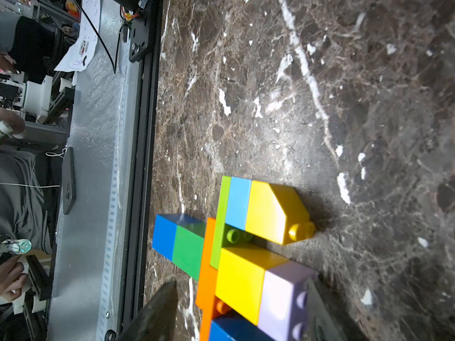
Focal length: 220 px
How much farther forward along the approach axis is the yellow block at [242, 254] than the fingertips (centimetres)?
Approx. 4.3 centimeters.
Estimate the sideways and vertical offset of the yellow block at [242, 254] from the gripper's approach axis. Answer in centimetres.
0.3 centimeters right, 2.5 centimeters down.
